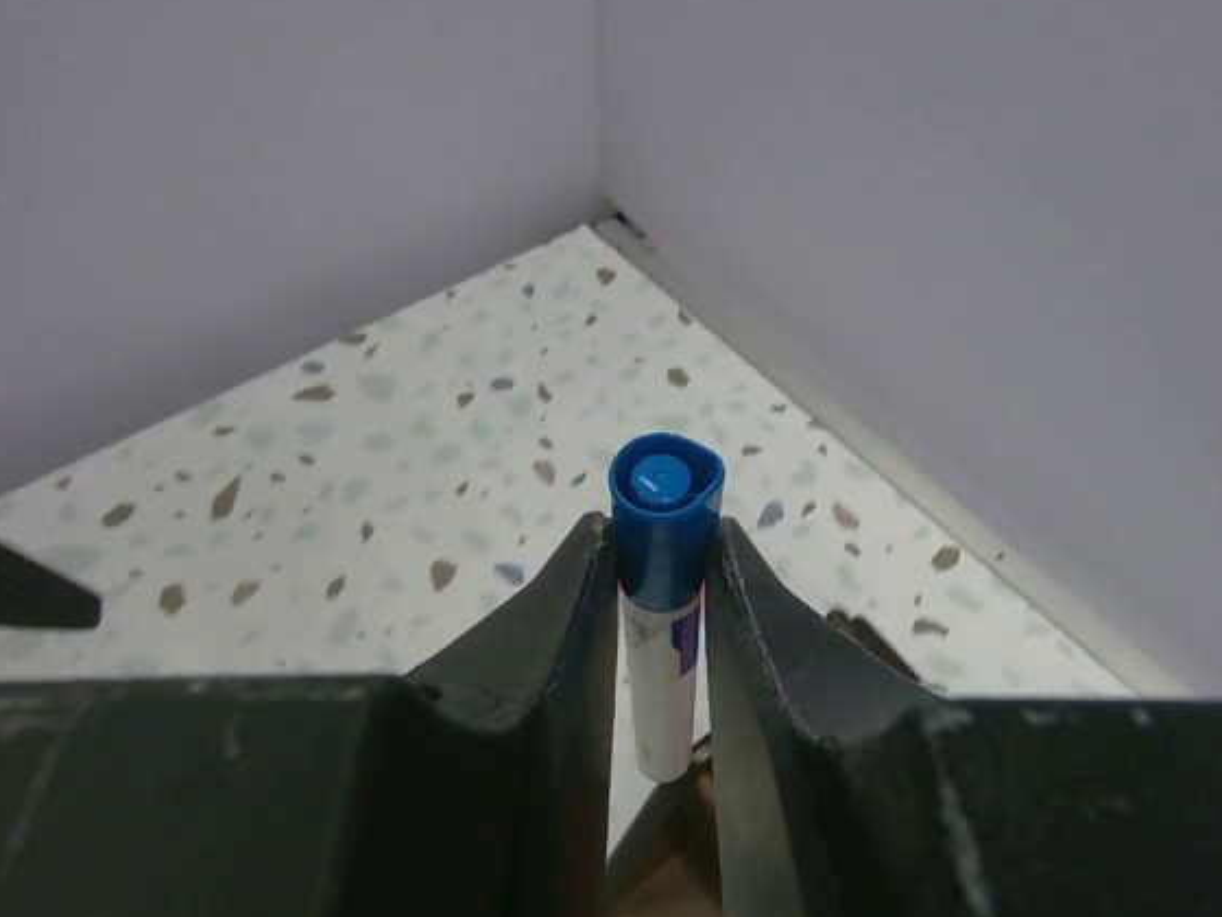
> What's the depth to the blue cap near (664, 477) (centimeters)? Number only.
13
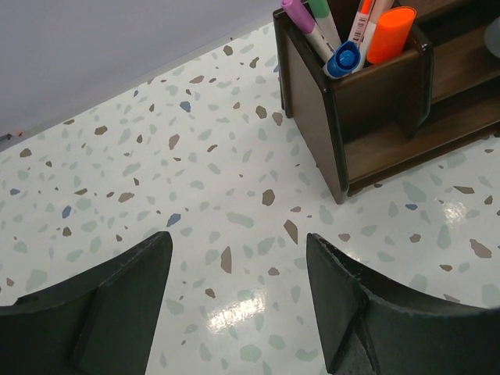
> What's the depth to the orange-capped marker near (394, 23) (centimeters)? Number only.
20
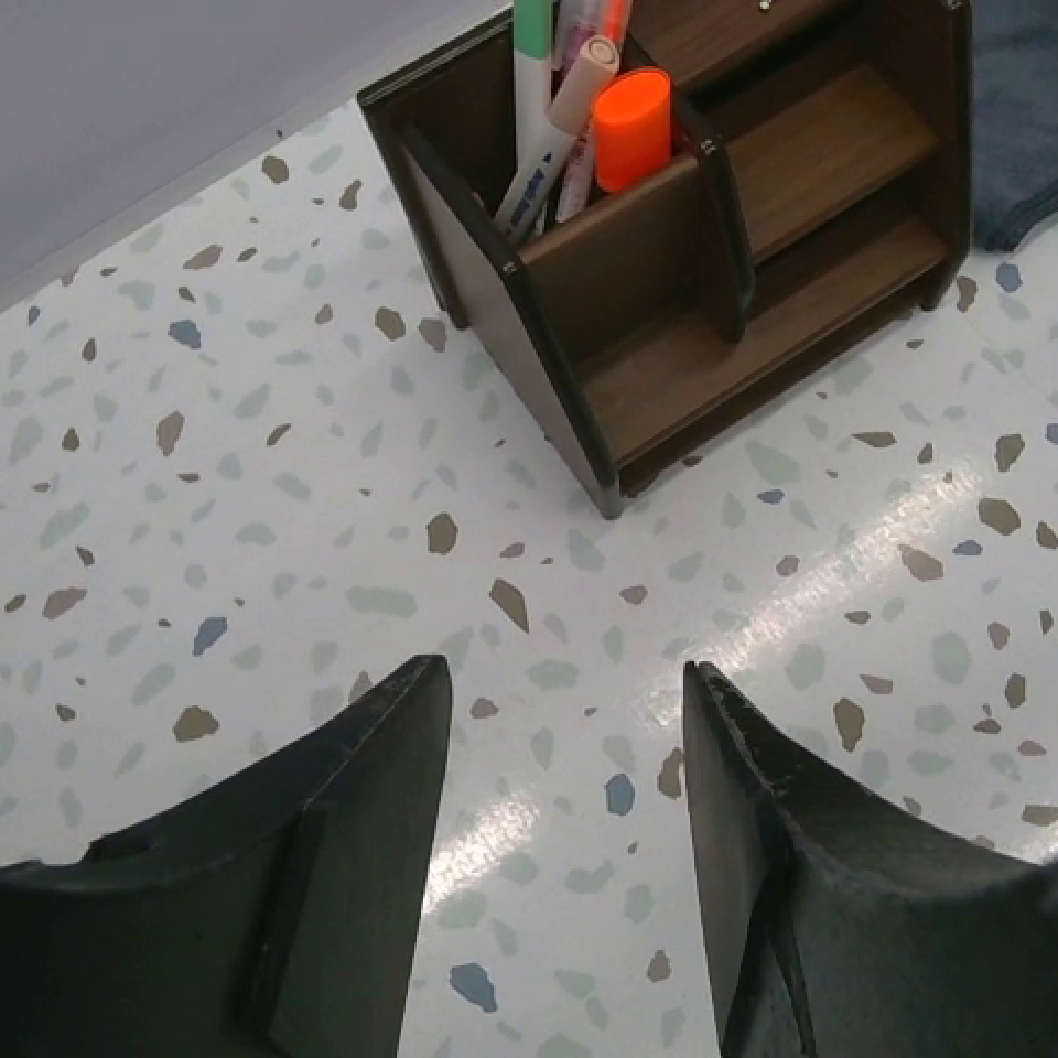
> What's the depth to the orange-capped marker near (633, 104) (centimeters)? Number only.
26
